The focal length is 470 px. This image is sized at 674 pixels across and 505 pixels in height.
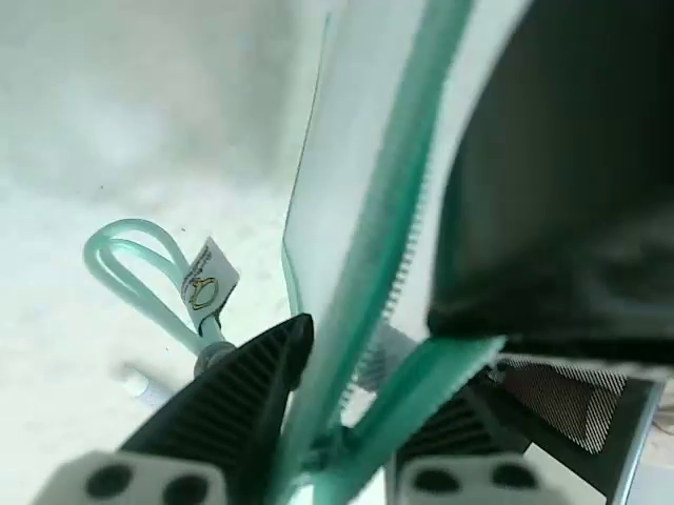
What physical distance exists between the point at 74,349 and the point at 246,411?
183mm

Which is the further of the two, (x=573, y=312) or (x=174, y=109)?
(x=174, y=109)

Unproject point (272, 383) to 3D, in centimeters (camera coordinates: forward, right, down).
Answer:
(10.3, -1.6, 2.8)

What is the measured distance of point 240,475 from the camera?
81 mm

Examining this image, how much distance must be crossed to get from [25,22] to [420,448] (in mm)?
212

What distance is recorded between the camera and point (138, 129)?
0.22 meters

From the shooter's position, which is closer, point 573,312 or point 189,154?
point 573,312

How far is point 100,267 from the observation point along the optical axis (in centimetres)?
22.2

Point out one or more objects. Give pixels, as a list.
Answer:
- small white tag (207,283)

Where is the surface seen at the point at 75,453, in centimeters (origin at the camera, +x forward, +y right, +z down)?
(25.3, -14.5, 10.7)

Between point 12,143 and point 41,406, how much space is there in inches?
5.04

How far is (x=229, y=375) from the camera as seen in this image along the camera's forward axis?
0.341 ft

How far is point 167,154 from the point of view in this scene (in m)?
0.23

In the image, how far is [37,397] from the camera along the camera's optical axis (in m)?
0.23

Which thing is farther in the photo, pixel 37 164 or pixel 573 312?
pixel 37 164

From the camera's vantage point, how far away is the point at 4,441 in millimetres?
229

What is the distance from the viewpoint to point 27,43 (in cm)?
18.7

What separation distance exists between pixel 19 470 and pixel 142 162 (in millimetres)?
169
